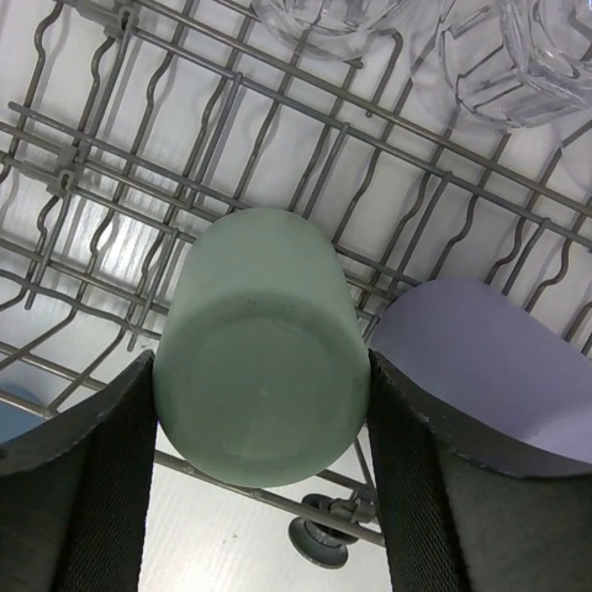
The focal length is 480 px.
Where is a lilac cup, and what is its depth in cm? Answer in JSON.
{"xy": [495, 358], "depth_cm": 17.1}
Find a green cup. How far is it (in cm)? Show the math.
Pixel: (262, 334)
Edges: (158, 347), (366, 347)
Apparent size = 366 − 158 = 208 px
Physical size ≈ 5.6 cm
Distance = focal length × physical size / apparent size = 480 × 5.6 / 208 = 12.9 cm
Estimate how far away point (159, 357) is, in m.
0.130
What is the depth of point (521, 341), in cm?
17.7
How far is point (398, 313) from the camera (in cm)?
24.9
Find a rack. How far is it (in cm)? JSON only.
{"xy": [64, 185], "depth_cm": 24.8}
